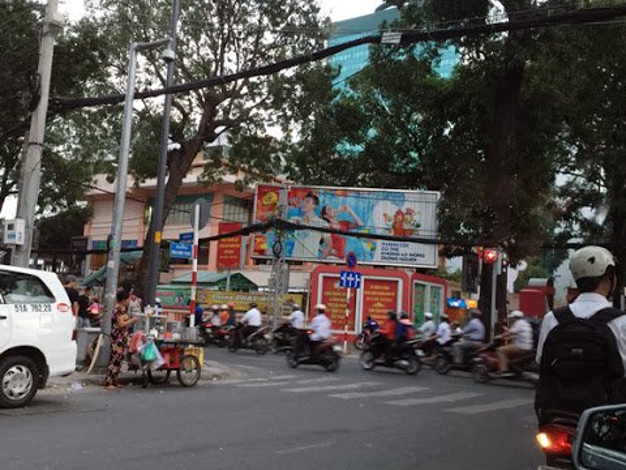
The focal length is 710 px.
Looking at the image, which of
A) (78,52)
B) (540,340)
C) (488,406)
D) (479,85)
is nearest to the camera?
(540,340)

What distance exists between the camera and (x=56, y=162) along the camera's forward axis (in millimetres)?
30657

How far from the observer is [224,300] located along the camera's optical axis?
29.9 meters

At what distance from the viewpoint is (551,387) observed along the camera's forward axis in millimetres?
3750

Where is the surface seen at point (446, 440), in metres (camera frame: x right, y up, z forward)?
(1.54, -2.37, 8.30)

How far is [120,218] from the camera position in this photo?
1339 cm

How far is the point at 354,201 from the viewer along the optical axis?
3042 cm

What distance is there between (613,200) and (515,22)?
70.8 feet

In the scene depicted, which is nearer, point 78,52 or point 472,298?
point 78,52

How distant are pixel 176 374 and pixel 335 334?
16122 millimetres

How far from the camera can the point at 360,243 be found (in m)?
31.0

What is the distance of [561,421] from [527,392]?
12.1m

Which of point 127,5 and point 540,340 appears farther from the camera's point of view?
point 127,5

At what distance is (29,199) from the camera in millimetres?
12184

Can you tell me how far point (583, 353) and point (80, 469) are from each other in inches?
163

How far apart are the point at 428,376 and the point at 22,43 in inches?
573

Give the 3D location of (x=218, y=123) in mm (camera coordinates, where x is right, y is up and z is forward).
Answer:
(-3333, 3930, 24936)

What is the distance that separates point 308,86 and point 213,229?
1862 centimetres

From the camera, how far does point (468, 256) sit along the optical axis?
77.1 feet

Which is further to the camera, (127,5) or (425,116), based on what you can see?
(425,116)

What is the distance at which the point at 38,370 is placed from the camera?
906cm

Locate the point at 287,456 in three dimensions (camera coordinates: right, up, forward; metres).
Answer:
(-0.24, -2.12, 6.81)

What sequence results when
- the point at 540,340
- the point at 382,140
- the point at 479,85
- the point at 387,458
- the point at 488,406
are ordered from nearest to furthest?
the point at 540,340 < the point at 387,458 < the point at 488,406 < the point at 479,85 < the point at 382,140
